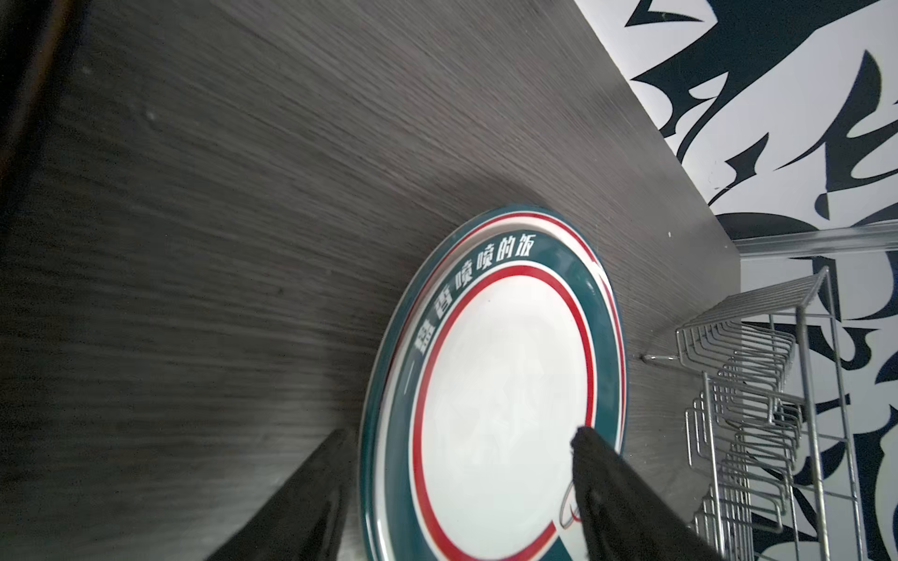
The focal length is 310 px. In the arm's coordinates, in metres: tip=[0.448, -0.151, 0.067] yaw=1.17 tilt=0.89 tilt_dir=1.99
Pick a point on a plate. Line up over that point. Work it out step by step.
Plate: pixel (505, 379)
Spot straight below the gripper: (406, 424)
Offset right in the picture ≈ 0.066 m
Offset up in the picture ≈ 0.005 m
Picture right, in the arm's axes = (cos(yaw), sin(yaw)) = (cos(1.17), sin(1.17)) = (0.390, 0.921)
Picture up, in the arm's axes = (-sin(yaw), cos(yaw)) = (-0.921, 0.390)
Move = offset right × picture right + offset up × picture up = 0.066 × (0.390, 0.921) + 0.005 × (-0.921, 0.390) = (0.021, 0.063) m
New position = tip + move = (0.448, -0.151) + (0.021, 0.063) = (0.469, -0.088) m
Length of the move = √(0.021² + 0.063²) = 0.066 m
Lined up before the move (within 0.02 m)? 0.066 ≥ 0.02, so no
